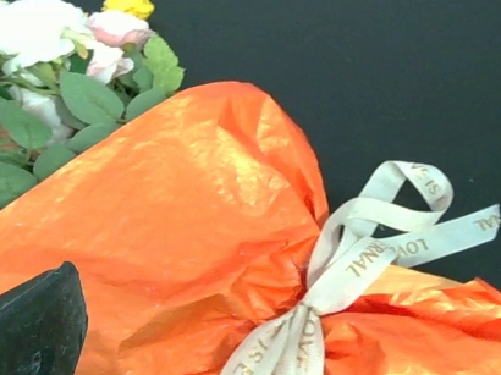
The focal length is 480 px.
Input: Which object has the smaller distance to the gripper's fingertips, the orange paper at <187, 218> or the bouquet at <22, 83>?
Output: the orange paper
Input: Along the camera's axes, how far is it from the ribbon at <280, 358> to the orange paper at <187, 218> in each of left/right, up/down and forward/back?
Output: 5.6 cm to the left, 7.2 cm up and 2.5 cm forward
